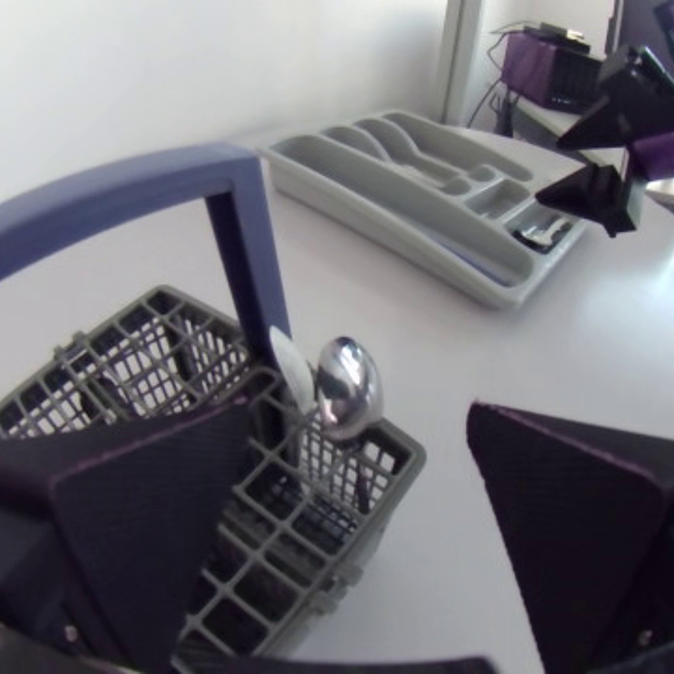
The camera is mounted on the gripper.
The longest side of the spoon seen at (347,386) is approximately 3.1 cm.
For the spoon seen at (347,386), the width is 2.0 cm.
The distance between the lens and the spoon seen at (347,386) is 12.7 cm.
